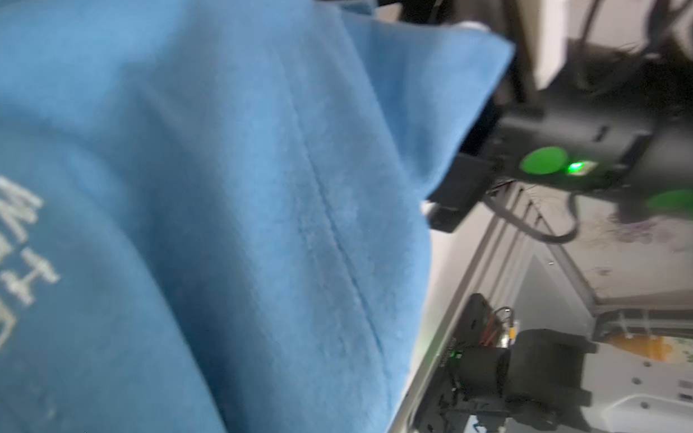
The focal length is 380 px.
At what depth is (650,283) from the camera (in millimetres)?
718

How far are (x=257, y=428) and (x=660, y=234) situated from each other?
76.5 centimetres

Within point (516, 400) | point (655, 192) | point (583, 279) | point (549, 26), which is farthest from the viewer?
point (583, 279)

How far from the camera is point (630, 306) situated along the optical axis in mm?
746

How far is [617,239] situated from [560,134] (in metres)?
0.64

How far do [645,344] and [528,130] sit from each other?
0.74 meters

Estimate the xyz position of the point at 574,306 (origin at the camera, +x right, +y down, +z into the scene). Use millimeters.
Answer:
(387, 150, 730)

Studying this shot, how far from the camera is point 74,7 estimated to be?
69 millimetres

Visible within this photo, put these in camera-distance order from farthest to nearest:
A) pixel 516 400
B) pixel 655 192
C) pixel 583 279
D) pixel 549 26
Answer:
pixel 583 279 → pixel 516 400 → pixel 655 192 → pixel 549 26

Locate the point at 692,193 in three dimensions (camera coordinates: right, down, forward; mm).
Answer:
(140, -8, 183)

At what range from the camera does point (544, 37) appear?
159 millimetres

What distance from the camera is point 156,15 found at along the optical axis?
7.9 cm

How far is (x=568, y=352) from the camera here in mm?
401

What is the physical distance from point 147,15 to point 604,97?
0.550 feet

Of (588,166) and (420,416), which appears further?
(420,416)

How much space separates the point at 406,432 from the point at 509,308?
25.5 cm

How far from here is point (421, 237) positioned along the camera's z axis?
0.09 m

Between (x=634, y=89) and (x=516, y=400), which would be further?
(x=516, y=400)

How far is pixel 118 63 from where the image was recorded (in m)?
0.07

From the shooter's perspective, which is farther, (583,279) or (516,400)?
(583,279)

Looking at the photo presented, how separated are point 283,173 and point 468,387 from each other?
1.499 ft

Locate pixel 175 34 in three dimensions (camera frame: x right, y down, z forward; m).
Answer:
(-0.038, -0.038, 0.079)

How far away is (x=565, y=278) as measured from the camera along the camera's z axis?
0.73 meters
